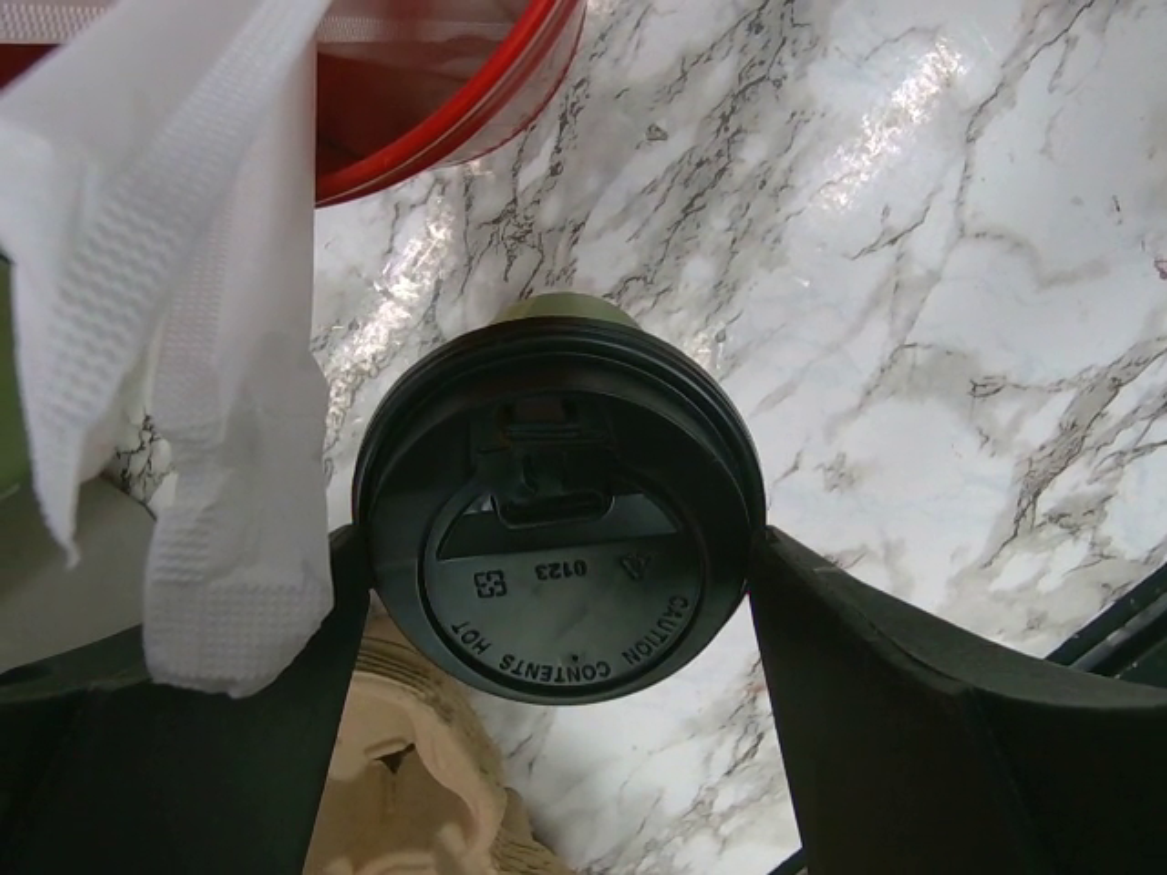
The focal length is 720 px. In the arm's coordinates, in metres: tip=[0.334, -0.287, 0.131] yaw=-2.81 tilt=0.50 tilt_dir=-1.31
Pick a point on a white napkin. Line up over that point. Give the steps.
White napkin: pixel (185, 365)
Where the gripper would land: (557, 536)
Error right in the image ≈ -0.030 m
Error up in the image ≈ 0.057 m
Image right, in the arm's axes = (cos(yaw), sin(yaw)) = (cos(-2.81), sin(-2.81)) = (-0.946, -0.326)
Image up, in the arm's axes = (-sin(yaw), cos(yaw)) = (0.326, -0.946)
Move = error right × image right + error up × image up = -0.030 × (-0.946, -0.326) + 0.057 × (0.326, -0.946) = (0.047, -0.044) m
New position = tip + move = (0.334, -0.287) + (0.047, -0.044) = (0.381, -0.331) m
Distance to move = √(0.047² + (-0.044)²) = 0.064 m
Lined up before moving (within 0.02 m)? 0.064 ≥ 0.02, so no
